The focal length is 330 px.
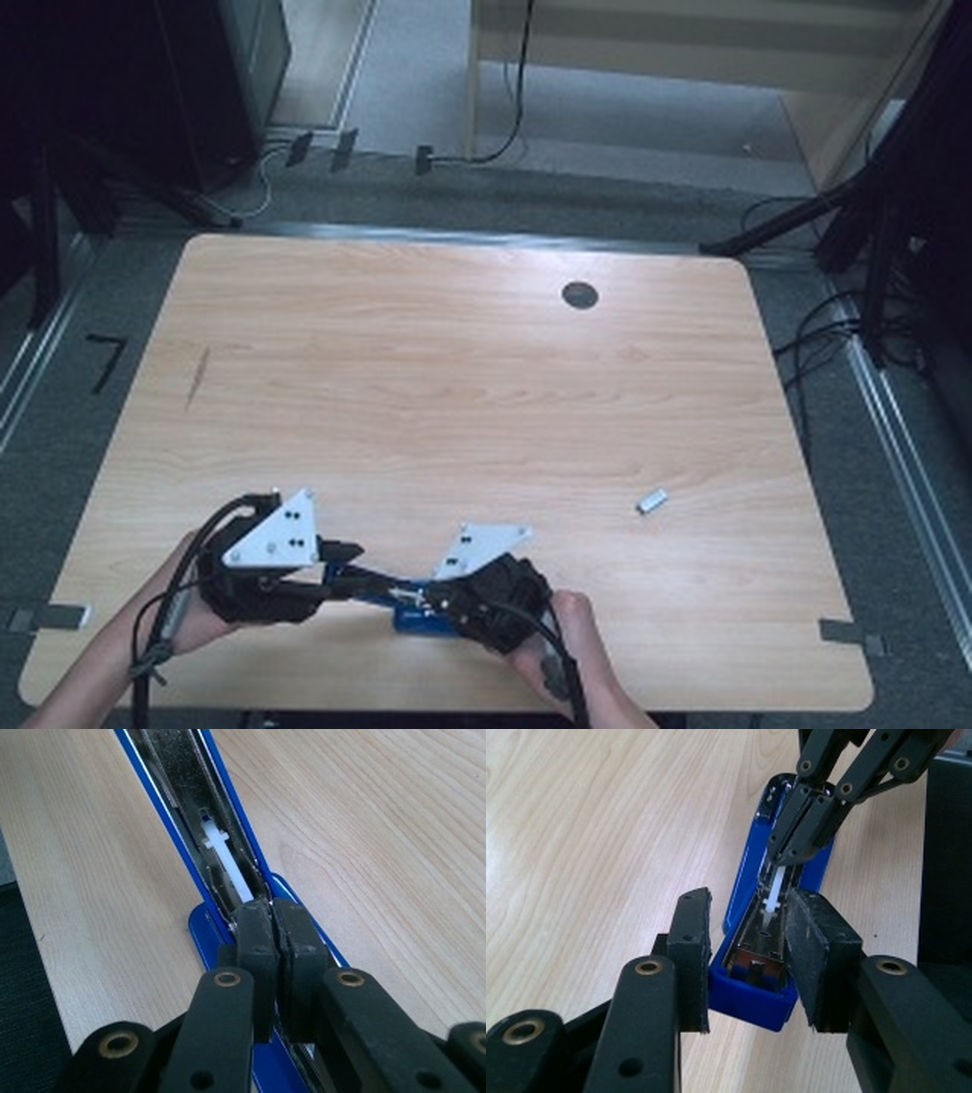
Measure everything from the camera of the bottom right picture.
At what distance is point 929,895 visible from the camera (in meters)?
0.297

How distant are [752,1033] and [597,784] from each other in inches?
8.73

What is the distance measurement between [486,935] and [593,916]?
0.226 ft

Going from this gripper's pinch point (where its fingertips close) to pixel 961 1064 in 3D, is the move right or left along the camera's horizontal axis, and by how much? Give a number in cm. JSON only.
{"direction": "right", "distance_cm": 3.1}

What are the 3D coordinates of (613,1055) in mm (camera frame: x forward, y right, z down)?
(51, -18, 23)

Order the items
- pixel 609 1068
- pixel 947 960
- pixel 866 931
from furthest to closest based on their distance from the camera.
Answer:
pixel 947 960
pixel 866 931
pixel 609 1068

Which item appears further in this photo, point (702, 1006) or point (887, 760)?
point (887, 760)

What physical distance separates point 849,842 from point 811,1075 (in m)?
0.155

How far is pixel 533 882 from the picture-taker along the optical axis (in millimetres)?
221

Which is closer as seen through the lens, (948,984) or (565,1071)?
(565,1071)

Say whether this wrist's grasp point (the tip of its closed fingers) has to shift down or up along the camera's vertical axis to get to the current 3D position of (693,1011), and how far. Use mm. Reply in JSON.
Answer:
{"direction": "down", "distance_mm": 23}

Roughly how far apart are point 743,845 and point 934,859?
183 millimetres

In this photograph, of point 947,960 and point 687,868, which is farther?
point 947,960

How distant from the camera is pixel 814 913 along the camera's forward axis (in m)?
0.090

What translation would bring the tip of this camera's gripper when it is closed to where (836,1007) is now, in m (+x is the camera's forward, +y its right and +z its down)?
(-0.031, 0.021, 0.021)

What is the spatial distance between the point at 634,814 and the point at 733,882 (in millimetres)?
96

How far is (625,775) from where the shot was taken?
0.869ft

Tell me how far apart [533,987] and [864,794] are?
20.6 centimetres

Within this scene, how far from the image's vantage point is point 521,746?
0.281 meters

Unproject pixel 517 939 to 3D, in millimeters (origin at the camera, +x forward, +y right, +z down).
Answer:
(203, -135, 18)

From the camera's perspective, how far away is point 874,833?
9.41 inches

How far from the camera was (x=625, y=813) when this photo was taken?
24.8 cm

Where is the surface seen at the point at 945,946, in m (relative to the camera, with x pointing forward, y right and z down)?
(0.294, 0.188, 0.031)

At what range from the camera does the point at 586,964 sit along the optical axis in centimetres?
19.6

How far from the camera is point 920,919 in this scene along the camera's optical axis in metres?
0.299

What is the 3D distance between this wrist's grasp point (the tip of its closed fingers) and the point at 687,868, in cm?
12.3

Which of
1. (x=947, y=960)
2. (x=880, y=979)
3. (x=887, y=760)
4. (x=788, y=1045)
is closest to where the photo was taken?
(x=880, y=979)
